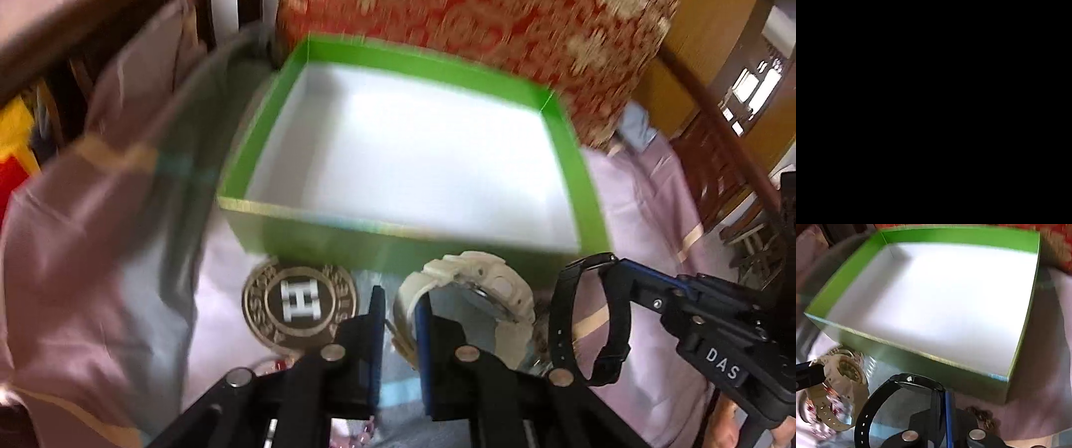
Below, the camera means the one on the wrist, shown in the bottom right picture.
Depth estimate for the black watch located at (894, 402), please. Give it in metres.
0.211 metres
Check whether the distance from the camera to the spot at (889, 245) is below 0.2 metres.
no
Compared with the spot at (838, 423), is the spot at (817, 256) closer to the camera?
no
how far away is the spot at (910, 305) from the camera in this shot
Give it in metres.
0.290 metres
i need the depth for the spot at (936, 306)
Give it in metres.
0.274 metres
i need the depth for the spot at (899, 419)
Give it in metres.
0.199 metres
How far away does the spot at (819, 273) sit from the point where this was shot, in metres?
0.298 metres
